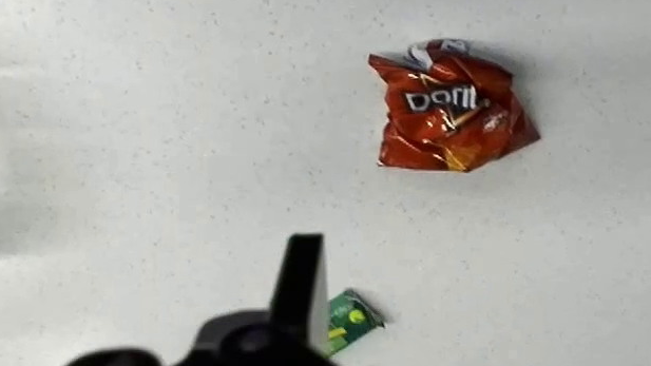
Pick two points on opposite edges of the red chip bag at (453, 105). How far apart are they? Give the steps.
Physical span ≈ 9.9 cm
Edge pixels: (387, 112), (516, 99)
Span in the image = √((516 − 387)² + (112 − 99)²) = 130 px
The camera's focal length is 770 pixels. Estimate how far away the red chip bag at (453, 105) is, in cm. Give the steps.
Distance = focal length × physical span / span in the image = 770 × 9.9 / 130 = 58.6 cm
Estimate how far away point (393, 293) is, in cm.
70.9
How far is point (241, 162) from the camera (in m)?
0.638
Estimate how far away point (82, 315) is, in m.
0.696
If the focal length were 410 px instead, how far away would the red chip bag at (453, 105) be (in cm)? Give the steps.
Distance = focal length × physical span / span in the image = 410 × 9.9 / 130 = 31.2 cm
